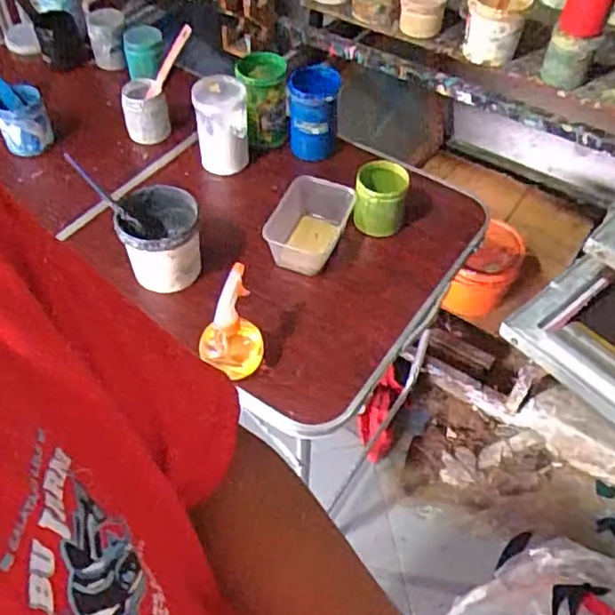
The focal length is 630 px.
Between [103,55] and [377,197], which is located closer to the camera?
[377,197]

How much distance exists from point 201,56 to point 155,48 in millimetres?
538

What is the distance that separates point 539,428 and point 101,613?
146.0cm

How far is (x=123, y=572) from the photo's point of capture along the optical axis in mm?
268

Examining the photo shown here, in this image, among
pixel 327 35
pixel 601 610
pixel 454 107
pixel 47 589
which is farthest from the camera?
pixel 454 107

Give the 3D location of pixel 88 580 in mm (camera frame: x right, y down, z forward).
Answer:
(-86, 107, 247)

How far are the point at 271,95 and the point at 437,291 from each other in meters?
0.475

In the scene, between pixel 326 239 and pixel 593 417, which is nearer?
pixel 326 239

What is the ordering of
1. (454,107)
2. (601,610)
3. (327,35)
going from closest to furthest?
(601,610) → (327,35) → (454,107)

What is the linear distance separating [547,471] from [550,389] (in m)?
0.210

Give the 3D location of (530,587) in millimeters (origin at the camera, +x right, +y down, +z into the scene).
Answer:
(405, 510, 1147)

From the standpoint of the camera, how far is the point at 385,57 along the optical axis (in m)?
1.294

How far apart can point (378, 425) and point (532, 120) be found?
2.614 feet

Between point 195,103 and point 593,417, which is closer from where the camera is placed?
point 195,103

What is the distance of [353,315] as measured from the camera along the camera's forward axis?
0.988m

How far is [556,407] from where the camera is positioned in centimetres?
149.3

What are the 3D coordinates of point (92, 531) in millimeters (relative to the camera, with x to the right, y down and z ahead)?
(-89, 93, 263)

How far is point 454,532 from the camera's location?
1467 millimetres

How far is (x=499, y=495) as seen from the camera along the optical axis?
1.518m

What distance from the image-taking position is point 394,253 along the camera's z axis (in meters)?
1.110

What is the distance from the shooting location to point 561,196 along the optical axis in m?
1.934

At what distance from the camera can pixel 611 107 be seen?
1.234 metres

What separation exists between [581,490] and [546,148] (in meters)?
1.022
